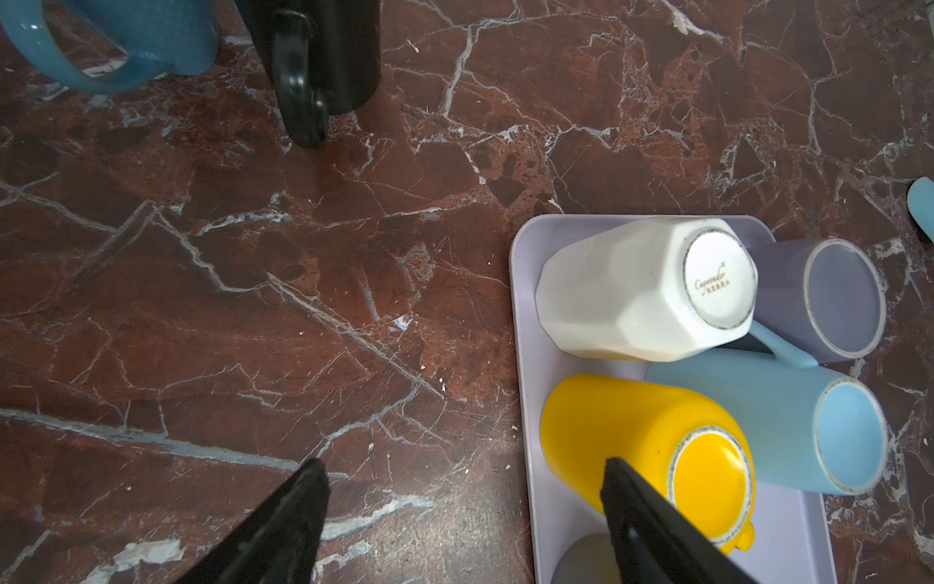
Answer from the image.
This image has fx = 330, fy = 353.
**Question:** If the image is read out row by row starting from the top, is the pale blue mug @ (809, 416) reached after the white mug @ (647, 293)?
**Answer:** Yes

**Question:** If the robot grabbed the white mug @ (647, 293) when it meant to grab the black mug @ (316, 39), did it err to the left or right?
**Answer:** Right

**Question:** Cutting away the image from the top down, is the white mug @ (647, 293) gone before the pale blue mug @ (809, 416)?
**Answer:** Yes

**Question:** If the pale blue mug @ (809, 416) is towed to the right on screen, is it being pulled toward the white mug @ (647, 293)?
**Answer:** No

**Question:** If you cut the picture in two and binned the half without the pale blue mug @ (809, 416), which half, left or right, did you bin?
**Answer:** Left

